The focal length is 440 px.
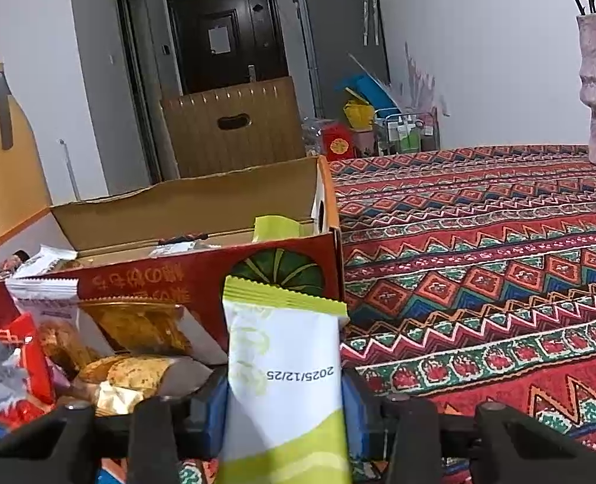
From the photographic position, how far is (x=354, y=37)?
2.857 meters

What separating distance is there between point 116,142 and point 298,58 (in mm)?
2457

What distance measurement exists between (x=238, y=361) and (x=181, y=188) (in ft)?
1.197

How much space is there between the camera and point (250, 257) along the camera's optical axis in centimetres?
23.7

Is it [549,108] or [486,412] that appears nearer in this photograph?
[486,412]

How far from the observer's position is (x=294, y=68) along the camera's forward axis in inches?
182.16

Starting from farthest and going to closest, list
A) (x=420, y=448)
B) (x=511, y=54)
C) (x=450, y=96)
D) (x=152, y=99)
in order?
1. (x=152, y=99)
2. (x=450, y=96)
3. (x=511, y=54)
4. (x=420, y=448)

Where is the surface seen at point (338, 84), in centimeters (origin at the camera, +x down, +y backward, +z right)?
(-111.1, -296.5, 29.0)

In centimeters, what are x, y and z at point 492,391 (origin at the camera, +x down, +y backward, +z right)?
(7.3, -19.4, 9.8)

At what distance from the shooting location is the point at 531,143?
1093mm

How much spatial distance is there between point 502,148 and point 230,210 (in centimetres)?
49.5

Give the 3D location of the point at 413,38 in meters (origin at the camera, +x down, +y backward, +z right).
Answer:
(-1.090, -2.119, 0.615)

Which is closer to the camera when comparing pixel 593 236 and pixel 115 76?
pixel 593 236

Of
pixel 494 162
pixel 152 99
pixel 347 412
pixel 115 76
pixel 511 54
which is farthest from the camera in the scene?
pixel 152 99

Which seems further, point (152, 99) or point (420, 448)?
point (152, 99)

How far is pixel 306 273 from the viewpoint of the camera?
241mm

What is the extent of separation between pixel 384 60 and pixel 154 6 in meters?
2.642

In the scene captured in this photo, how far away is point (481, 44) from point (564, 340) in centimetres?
138.6

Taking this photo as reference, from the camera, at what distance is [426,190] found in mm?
530

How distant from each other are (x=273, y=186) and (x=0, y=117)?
45.2 cm

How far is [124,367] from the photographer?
0.208 m

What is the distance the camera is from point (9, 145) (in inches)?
22.50

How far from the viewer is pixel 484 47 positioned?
4.198 ft
